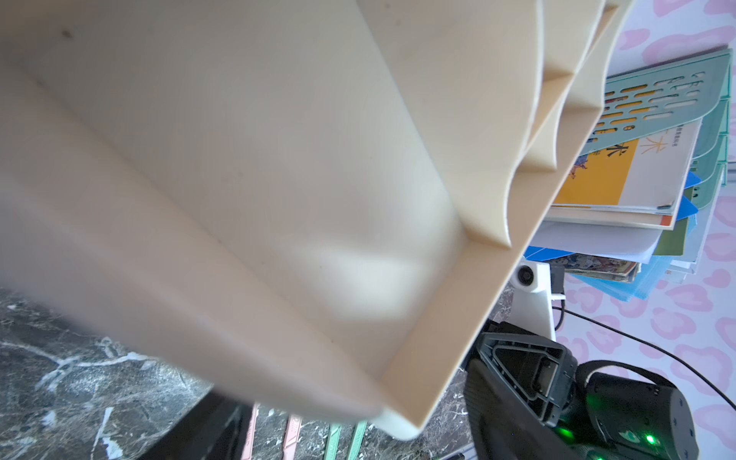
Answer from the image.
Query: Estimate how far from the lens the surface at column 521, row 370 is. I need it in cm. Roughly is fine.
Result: Around 23 centimetres.
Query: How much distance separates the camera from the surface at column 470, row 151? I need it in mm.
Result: Around 95 millimetres.
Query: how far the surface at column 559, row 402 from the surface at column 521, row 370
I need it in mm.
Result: Around 43 millimetres.
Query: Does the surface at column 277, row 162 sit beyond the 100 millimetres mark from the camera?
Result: Nope.
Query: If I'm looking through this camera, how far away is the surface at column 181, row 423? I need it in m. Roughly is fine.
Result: Around 0.07 metres.
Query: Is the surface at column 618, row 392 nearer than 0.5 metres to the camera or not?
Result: Yep.
